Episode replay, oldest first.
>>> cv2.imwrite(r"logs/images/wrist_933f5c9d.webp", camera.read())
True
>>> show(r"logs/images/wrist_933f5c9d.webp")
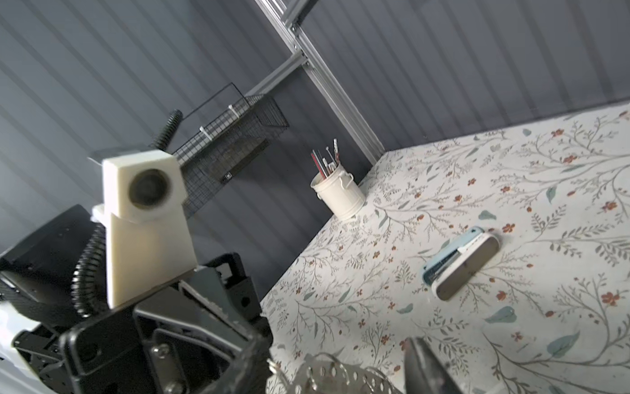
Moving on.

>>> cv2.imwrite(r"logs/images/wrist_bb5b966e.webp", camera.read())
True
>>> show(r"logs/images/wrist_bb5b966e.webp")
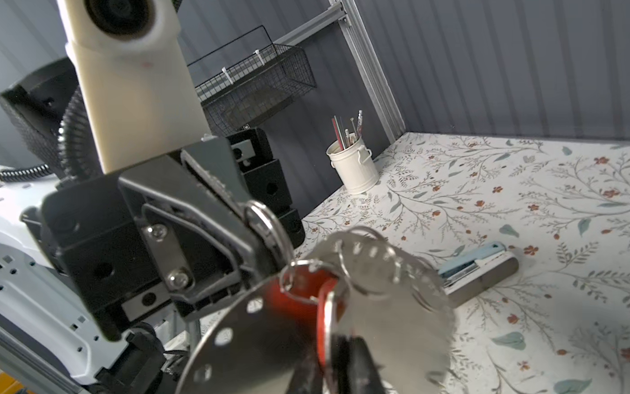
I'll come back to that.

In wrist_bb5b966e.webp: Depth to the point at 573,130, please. 20.1 inches
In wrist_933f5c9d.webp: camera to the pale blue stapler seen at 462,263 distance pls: 14.8 inches
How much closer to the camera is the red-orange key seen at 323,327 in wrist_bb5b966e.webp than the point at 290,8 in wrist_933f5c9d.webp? 27.7 inches
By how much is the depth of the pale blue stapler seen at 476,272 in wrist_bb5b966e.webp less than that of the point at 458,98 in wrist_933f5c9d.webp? 10.6 inches
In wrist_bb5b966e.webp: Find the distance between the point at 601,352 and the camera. 10.7 inches
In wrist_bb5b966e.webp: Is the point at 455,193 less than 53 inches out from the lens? yes
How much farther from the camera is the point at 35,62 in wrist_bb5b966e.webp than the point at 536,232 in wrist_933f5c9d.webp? 9.2 inches
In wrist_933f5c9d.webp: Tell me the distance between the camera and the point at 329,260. 27.1 inches
